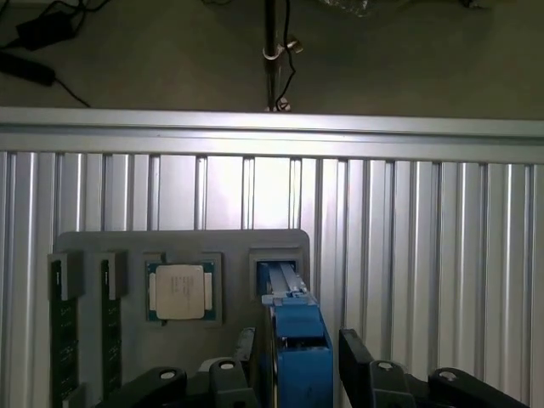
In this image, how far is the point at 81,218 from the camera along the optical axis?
275mm

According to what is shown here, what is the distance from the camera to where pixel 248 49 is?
3.670 ft

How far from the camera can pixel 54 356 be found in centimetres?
24.6

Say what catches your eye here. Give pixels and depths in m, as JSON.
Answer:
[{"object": "small square silver chip", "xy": [180, 291], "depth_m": 0.254}]

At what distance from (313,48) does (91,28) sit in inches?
29.37

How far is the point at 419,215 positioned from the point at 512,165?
3.65 inches

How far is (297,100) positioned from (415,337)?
93.9cm

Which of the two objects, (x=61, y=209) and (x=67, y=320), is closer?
(x=67, y=320)

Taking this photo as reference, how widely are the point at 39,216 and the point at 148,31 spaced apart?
1.057 m

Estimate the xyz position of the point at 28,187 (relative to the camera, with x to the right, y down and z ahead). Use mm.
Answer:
(-202, -17, 275)

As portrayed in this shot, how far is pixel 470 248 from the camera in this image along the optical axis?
0.280m

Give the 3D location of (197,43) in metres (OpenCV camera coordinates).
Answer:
(-0.248, -0.552, 1.117)

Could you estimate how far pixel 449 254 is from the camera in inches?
11.01

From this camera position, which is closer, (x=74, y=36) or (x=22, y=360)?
(x=22, y=360)

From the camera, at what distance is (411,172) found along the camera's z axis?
28.1 centimetres

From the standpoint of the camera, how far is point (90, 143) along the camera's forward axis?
0.906ft

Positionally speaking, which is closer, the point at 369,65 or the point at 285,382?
the point at 285,382

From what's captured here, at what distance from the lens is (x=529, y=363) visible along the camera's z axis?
278 millimetres
